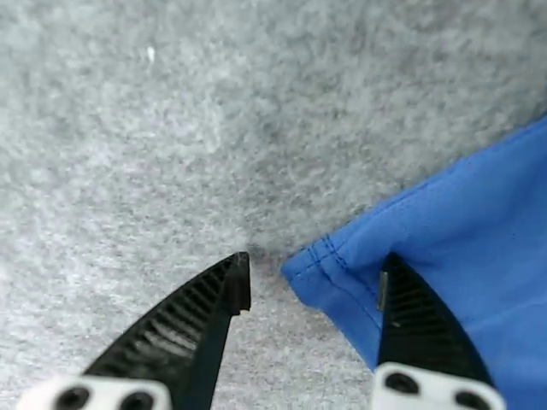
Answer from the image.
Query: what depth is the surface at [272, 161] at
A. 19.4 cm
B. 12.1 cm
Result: B
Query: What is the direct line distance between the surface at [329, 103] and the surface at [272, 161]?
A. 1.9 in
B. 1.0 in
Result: B
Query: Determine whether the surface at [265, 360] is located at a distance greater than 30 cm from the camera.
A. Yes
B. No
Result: B
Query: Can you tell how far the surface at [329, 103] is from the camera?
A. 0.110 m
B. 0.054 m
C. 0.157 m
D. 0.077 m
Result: A
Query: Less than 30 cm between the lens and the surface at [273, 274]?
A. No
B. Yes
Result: B
